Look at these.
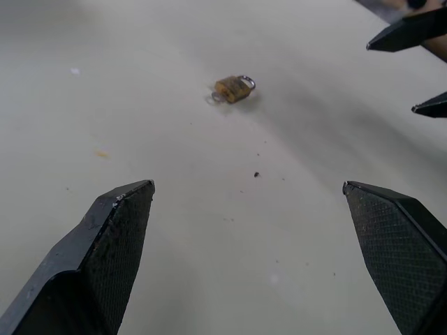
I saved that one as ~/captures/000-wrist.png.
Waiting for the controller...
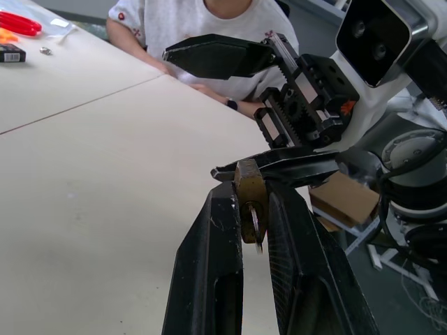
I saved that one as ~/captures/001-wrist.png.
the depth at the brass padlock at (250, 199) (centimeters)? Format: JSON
{"answer_cm": 9.3}
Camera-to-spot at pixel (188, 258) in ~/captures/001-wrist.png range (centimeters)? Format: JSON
{"answer_cm": 6.4}
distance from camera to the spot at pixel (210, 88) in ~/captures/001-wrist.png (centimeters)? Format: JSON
{"answer_cm": 79.1}
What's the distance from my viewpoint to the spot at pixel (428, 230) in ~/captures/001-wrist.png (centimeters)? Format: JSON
{"answer_cm": 25.1}
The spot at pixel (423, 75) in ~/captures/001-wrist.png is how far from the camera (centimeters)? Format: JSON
{"answer_cm": 11.8}
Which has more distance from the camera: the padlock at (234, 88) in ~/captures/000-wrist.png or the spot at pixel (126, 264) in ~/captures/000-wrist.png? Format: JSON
{"answer": "padlock at (234, 88) in ~/captures/000-wrist.png"}
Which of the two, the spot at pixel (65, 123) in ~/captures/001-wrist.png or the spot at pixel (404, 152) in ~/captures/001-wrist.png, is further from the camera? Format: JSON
{"answer": "spot at pixel (65, 123) in ~/captures/001-wrist.png"}
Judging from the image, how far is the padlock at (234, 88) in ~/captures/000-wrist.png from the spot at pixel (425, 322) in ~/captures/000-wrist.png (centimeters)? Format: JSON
{"answer_cm": 20.5}
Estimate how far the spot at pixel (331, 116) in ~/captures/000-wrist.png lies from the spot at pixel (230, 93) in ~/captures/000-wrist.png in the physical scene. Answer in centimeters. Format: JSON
{"answer_cm": 11.3}
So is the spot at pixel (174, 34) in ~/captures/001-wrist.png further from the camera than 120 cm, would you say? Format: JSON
{"answer": false}
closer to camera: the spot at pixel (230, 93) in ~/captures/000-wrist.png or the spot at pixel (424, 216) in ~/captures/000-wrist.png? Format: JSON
{"answer": "spot at pixel (424, 216) in ~/captures/000-wrist.png"}
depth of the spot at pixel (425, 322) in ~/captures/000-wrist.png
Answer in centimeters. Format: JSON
{"answer_cm": 6.0}
